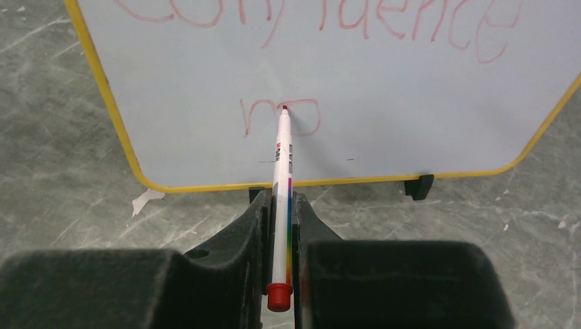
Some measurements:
Estimate the true distance between pixel (x=290, y=188) and pixel (x=550, y=175). (in cm) Tell me briefly.

That's roughly 36.3 cm.

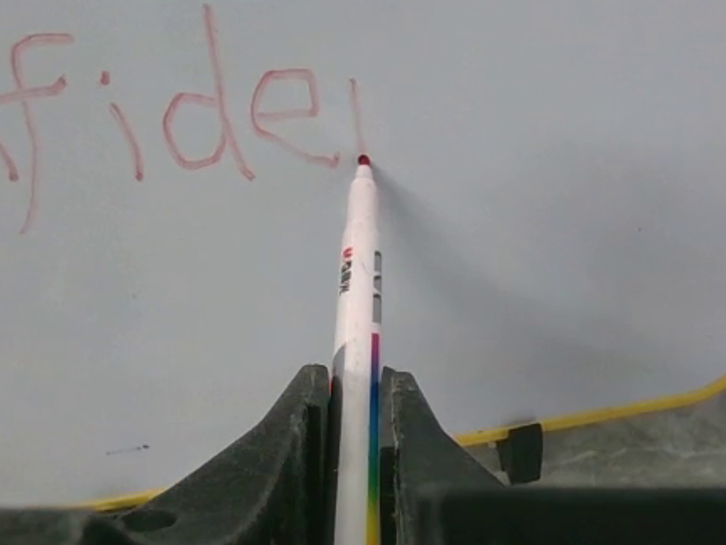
Estimate the true distance between pixel (x=720, y=364) and pixel (x=674, y=147). (in cm) Tell me briefly.

That's roughly 10.5 cm.

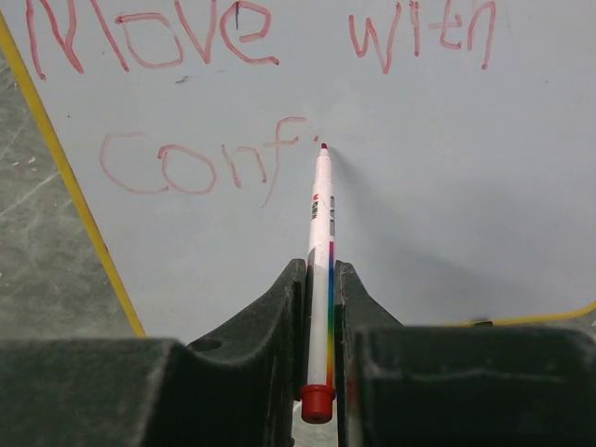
Estimate the true distance between pixel (x=305, y=139) and pixel (x=473, y=120). (in cm) Tell me briefly.

That's roughly 9.0 cm.

